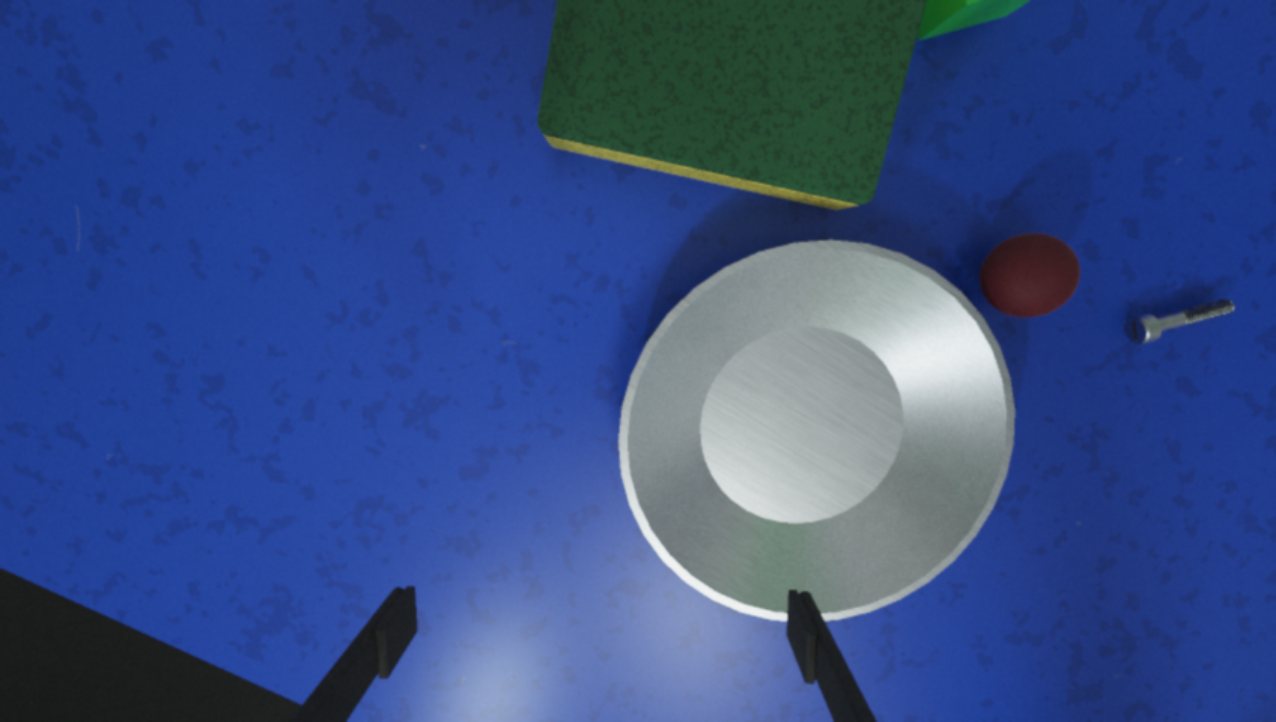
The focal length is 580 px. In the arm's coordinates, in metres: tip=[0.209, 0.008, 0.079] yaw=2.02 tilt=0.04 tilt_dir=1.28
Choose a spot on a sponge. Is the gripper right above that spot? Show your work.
Sponge: pixel (733, 89)
Where the gripper would land: (611, 474)
Error right in the picture ≈ 0.040 m
Error up in the picture ≈ 0.141 m
Picture right, in the arm's axes = (cos(yaw), sin(yaw)) = (cos(2.02), sin(2.02)) = (-0.434, 0.901)
Picture up, in the arm's axes = (-sin(yaw), cos(yaw)) = (-0.901, -0.434)
Move = error right * picture right + error up * picture up = 0.040 * (-0.434, 0.901) + 0.141 * (-0.901, -0.434) = (-0.144, -0.025) m
Goal = tip + move = (0.209, 0.008) + (-0.144, -0.025) = (0.065, -0.017) m
Distance to move = sqrt((-0.144)^2 + (-0.025)^2) = 0.146 m
Lined up (within 0.02 m)? 0.146 >= 0.02, so no
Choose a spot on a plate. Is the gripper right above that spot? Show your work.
Plate: pixel (816, 429)
Where the gripper would land: (611, 474)
Error right in the picture ≈ 0.082 m
Error up in the picture ≈ 0.020 m
Picture right, in the arm's axes = (cos(yaw), sin(yaw)) = (cos(2.02), sin(2.02)) = (-0.434, 0.901)
Picture up, in the arm's axes = (-sin(yaw), cos(yaw)) = (-0.901, -0.434)
Move = error right * picture right + error up * picture up = 0.082 * (-0.434, 0.901) + 0.020 * (-0.901, -0.434) = (-0.054, 0.065) m
Goal = tip + move = (0.209, 0.008) + (-0.054, 0.065) = (0.155, 0.073) m
Distance to move = sqrt((-0.054)^2 + 0.065^2) = 0.085 m
Lined up (within 0.02 m)? 0.085 >= 0.02, so no
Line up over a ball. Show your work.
Ball: pixel (1029, 276)
Where the gripper would land: (611, 474)
Error right in the picture ≈ 0.143 m
Error up in the picture ≈ 0.082 m
Picture right, in the arm's axes = (cos(yaw), sin(yaw)) = (cos(2.02), sin(2.02)) = (-0.434, 0.901)
Picture up, in the arm's axes = (-sin(yaw), cos(yaw)) = (-0.901, -0.434)
Move = error right * picture right + error up * picture up = 0.143 * (-0.434, 0.901) + 0.082 * (-0.901, -0.434) = (-0.136, 0.093) m
Goal = tip + move = (0.209, 0.008) + (-0.136, 0.093) = (0.073, 0.101) m
Distance to move = sqrt((-0.136)^2 + 0.093^2) = 0.165 m
Already lined up (within 0.02 m)? 0.165 >= 0.02, so no
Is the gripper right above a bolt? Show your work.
Bolt: pixel (1153, 325)
Where the gripper would land: (611, 474)
Error right in the picture ≈ 0.204 m
Error up in the picture ≈ 0.064 m
Picture right, in the arm's axes = (cos(yaw), sin(yaw)) = (cos(2.02), sin(2.02)) = (-0.434, 0.901)
Picture up, in the arm's axes = (-sin(yaw), cos(yaw)) = (-0.901, -0.434)
Move = error right * picture right + error up * picture up = 0.204 * (-0.434, 0.901) + 0.064 * (-0.901, -0.434) = (-0.146, 0.156) m
Goal = tip + move = (0.209, 0.008) + (-0.146, 0.156) = (0.063, 0.164) m
Distance to move = sqrt((-0.146)^2 + 0.156^2) = 0.214 m
Lined up (within 0.02 m)? 0.214 >= 0.02, so no
